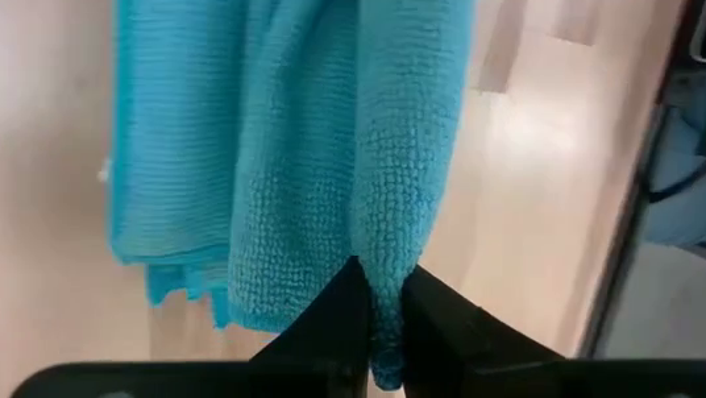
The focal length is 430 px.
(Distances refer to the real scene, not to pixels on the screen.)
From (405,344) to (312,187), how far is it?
4.3 cm

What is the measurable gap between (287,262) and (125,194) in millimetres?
52

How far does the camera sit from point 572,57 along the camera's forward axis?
18.7cm

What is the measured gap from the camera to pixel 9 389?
0.411 feet

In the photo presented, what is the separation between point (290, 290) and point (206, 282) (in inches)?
1.72

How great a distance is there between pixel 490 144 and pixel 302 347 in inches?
5.63

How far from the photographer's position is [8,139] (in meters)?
0.109

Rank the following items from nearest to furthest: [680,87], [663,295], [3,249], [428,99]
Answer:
[428,99], [3,249], [680,87], [663,295]

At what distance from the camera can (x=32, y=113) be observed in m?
0.110

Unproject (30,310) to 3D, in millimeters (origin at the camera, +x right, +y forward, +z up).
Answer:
(-96, 122, -33)

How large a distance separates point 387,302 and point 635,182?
20.4cm

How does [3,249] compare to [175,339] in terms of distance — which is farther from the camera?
[175,339]

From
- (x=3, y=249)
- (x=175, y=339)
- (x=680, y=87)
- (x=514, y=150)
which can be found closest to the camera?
(x=3, y=249)

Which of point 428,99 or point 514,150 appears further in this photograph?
point 514,150

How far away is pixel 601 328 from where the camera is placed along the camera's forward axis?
10.05 inches

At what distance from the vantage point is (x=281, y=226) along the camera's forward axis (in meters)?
0.105

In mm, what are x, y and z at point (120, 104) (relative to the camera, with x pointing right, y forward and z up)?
(-63, 113, 26)

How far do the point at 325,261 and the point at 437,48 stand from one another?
0.055 metres

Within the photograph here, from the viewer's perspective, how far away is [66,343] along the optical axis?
5.08 inches

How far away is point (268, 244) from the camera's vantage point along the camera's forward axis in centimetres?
10.4

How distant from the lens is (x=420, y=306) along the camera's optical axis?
3.03 inches

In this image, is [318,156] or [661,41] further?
[661,41]

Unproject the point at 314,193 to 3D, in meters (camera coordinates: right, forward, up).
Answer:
(-0.010, 0.105, 0.001)
